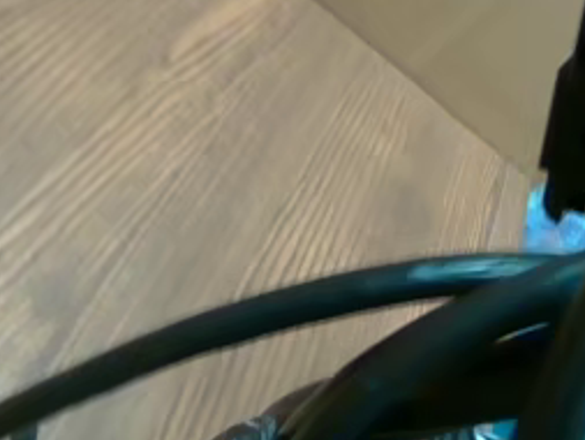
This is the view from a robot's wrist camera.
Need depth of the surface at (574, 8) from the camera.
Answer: Approximately 30.9 inches.
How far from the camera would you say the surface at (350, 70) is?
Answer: Its depth is about 33.2 inches.
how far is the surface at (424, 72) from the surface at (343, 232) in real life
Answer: approx 11.5 inches
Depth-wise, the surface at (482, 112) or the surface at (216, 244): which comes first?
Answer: Going with the surface at (216, 244).
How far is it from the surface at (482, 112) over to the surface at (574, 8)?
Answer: Looks like 6.4 inches.
